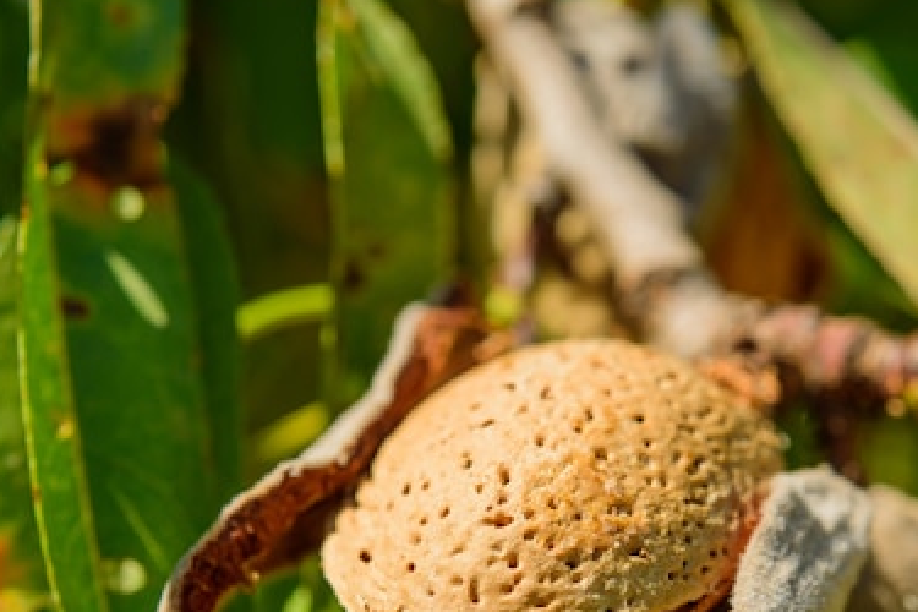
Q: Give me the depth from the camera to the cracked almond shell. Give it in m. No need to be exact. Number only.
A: 0.16
